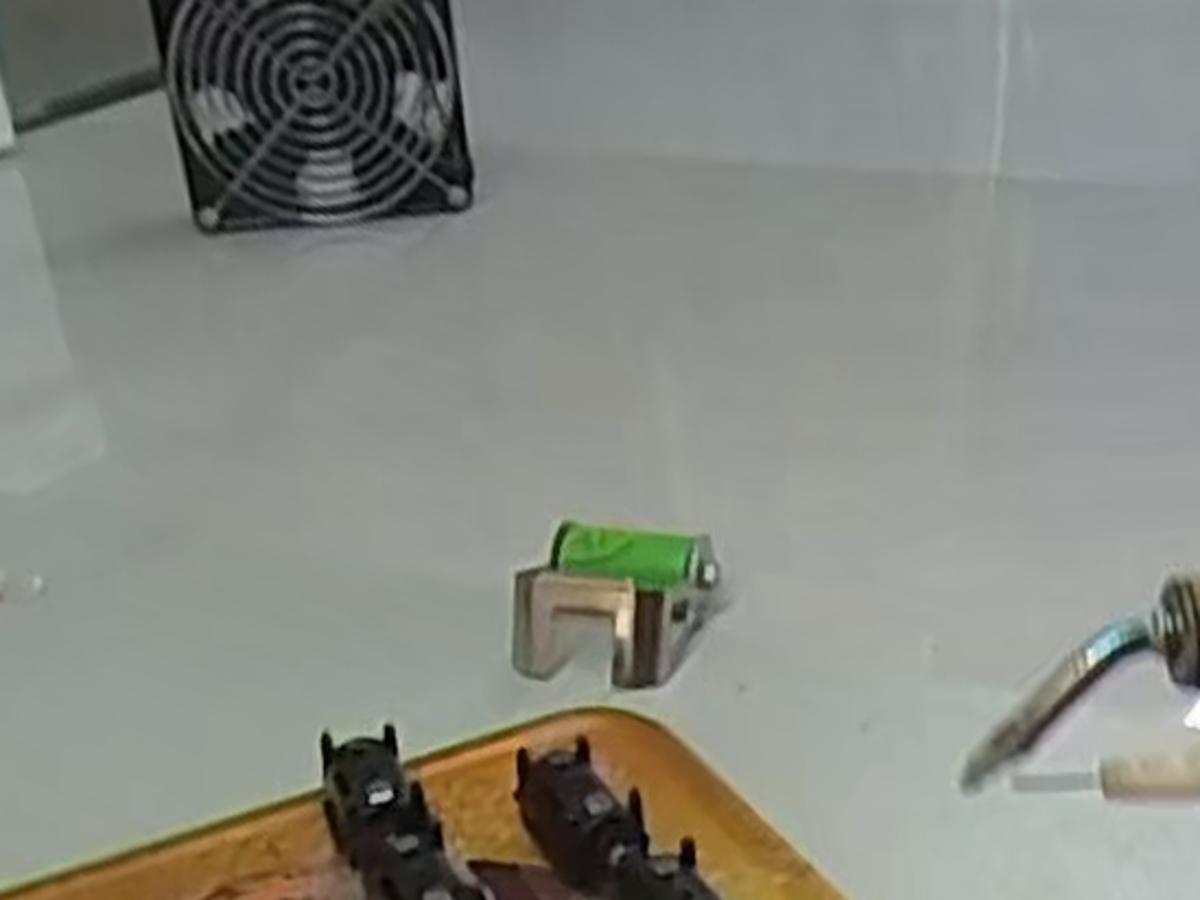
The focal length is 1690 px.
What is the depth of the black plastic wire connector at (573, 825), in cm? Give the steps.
Edge pixels: (519, 748), (620, 860)
Real size ≈ 2.7 cm
Size in the image = √((620 - 519)² + (860 - 748)²) = 151 px
Depth = focal length · real size / size in the image = 1690 · 2.7 / 151 = 30.2 cm
